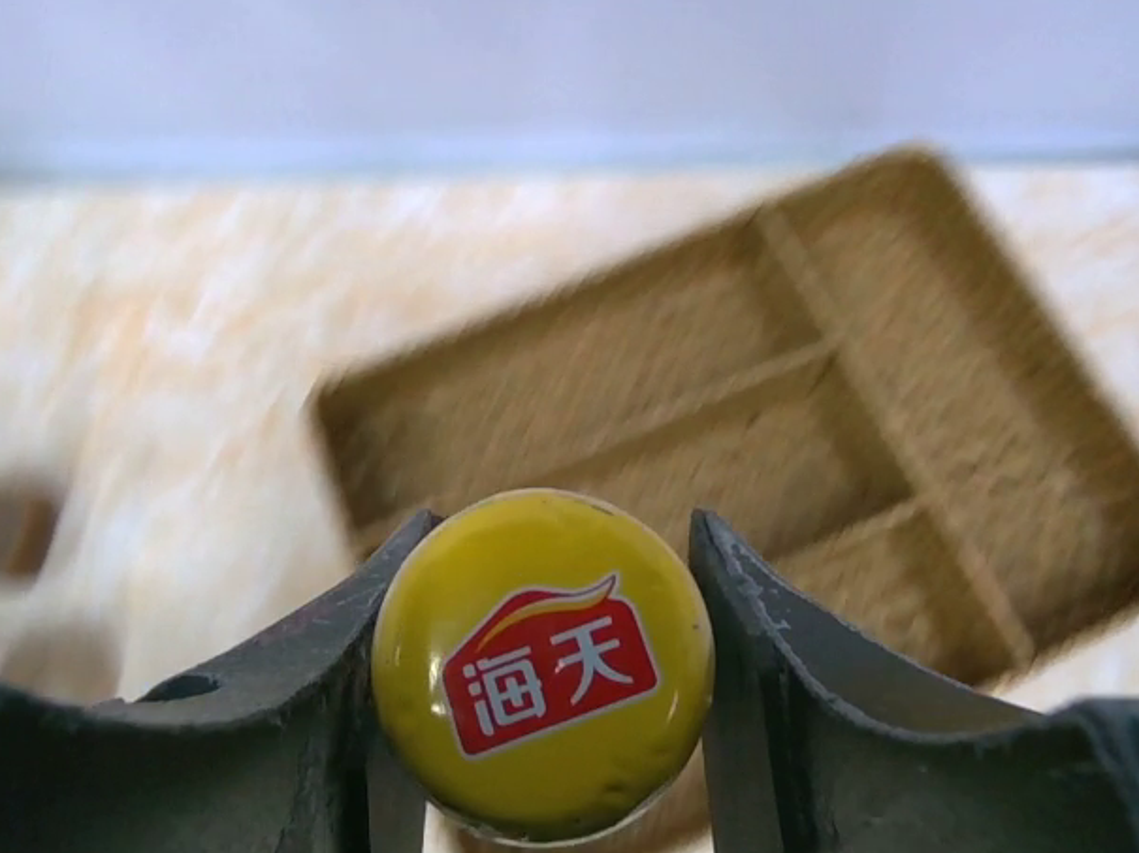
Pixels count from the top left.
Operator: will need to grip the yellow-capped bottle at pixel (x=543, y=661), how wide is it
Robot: Approx. 37 millimetres.
